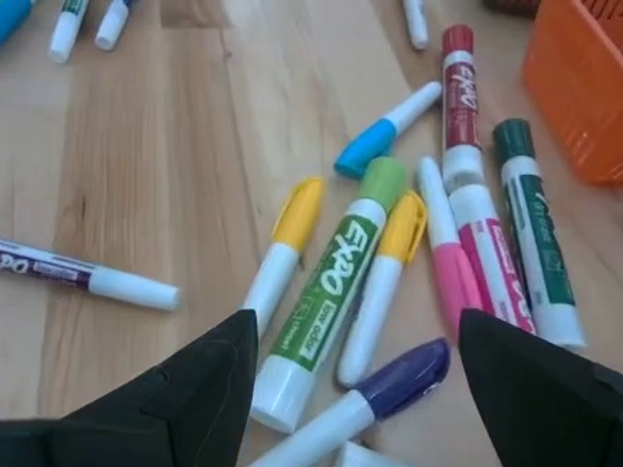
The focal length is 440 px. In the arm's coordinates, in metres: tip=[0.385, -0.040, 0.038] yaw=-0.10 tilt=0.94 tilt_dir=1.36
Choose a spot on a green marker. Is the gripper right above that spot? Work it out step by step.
Green marker: pixel (309, 332)
Spot straight below the gripper: (323, 382)
Error right in the image ≈ -0.007 m
Error up in the image ≈ 0.011 m
Image right, in the arm's axes = (cos(yaw), sin(yaw)) = (cos(-0.10), sin(-0.10)) = (0.995, -0.100)
Image up, in the arm's axes = (-sin(yaw), cos(yaw)) = (0.100, 0.995)
Move = error right × image right + error up × image up = -0.007 × (0.995, -0.100) + 0.011 × (0.100, 0.995) = (-0.006, 0.012) m
Goal = tip + move = (0.385, -0.040) + (-0.006, 0.012) = (0.379, -0.028) m
Distance to move = √((-0.006)² + 0.012²) = 0.013 m
Lined up (within 0.02 m)? 0.013 < 0.02, so yes
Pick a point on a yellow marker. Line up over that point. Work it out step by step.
Yellow marker: pixel (297, 219)
Spot straight below the gripper: (323, 382)
Error right in the image ≈ -0.011 m
Error up in the image ≈ 0.061 m
Image right, in the arm's axes = (cos(yaw), sin(yaw)) = (cos(-0.10), sin(-0.10)) = (0.995, -0.100)
Image up, in the arm's axes = (-sin(yaw), cos(yaw)) = (0.100, 0.995)
Move = error right × image right + error up × image up = -0.011 × (0.995, -0.100) + 0.061 × (0.100, 0.995) = (-0.005, 0.062) m
Goal = tip + move = (0.385, -0.040) + (-0.005, 0.062) = (0.380, 0.022) m
Distance to move = √((-0.005)² + 0.062²) = 0.062 m
Lined up before the move (within 0.02 m)? 0.062 ≥ 0.02, so no
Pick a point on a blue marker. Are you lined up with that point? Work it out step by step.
Blue marker: pixel (370, 145)
Spot straight below the gripper: (323, 382)
Error right in the image ≈ 0.021 m
Error up in the image ≈ 0.106 m
Image right, in the arm's axes = (cos(yaw), sin(yaw)) = (cos(-0.10), sin(-0.10)) = (0.995, -0.100)
Image up, in the arm's axes = (-sin(yaw), cos(yaw)) = (0.100, 0.995)
Move = error right × image right + error up × image up = 0.021 × (0.995, -0.100) + 0.106 × (0.100, 0.995) = (0.031, 0.103) m
Goal = tip + move = (0.385, -0.040) + (0.031, 0.103) = (0.416, 0.063) m
Distance to move = √(0.031² + 0.103²) = 0.108 m
Lined up (within 0.02 m)? 0.108 ≥ 0.02, so no
